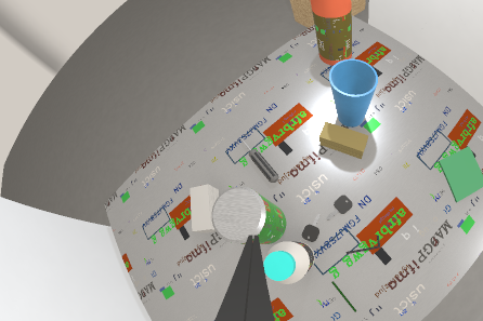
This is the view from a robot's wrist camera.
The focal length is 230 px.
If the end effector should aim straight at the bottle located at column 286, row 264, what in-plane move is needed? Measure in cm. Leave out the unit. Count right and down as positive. (+2.7, +6.2)
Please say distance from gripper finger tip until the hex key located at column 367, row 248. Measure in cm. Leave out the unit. 24.1
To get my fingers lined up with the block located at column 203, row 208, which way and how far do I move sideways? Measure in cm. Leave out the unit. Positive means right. -9.3
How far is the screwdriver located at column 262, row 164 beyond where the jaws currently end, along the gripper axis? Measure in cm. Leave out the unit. 24.8
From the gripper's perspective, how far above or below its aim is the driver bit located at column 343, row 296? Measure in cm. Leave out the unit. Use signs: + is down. +17.6
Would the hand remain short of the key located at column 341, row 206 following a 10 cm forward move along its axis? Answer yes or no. Yes
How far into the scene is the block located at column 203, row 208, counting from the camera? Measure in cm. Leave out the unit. 35.7
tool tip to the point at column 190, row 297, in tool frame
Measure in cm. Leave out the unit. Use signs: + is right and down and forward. (-12.7, +23.1, +16.6)
